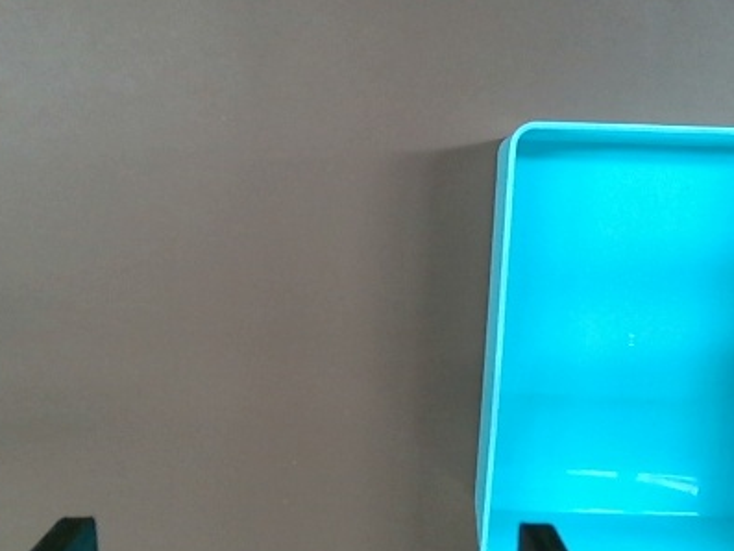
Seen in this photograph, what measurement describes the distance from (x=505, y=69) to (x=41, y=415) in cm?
45.3

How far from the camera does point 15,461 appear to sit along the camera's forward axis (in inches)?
23.00

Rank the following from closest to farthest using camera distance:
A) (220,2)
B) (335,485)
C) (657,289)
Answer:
(220,2) → (657,289) → (335,485)

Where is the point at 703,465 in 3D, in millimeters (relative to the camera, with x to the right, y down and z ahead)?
(270, 152, 573)

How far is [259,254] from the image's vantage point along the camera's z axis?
1.796 ft

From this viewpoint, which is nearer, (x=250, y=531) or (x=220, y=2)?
(x=220, y=2)

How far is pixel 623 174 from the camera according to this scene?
0.531 m

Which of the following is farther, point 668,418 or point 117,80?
point 668,418

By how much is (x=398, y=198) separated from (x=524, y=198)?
94mm

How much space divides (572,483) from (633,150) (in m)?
0.267

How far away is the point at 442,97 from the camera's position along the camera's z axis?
523mm

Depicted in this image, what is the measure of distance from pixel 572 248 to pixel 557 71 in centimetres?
13.1

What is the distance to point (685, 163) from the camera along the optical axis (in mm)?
529

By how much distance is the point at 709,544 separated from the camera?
0.547 m

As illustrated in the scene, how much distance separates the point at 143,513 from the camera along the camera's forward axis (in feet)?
1.939

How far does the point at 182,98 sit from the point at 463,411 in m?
0.322

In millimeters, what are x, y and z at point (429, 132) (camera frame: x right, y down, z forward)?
(46, -105, 528)

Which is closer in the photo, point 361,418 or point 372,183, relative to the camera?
point 372,183

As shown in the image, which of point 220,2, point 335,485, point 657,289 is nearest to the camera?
point 220,2

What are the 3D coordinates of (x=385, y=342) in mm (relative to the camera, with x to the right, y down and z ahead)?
(14, 53, 559)

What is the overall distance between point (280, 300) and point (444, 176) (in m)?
0.157

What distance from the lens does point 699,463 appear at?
1.879 feet

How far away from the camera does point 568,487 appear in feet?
1.899
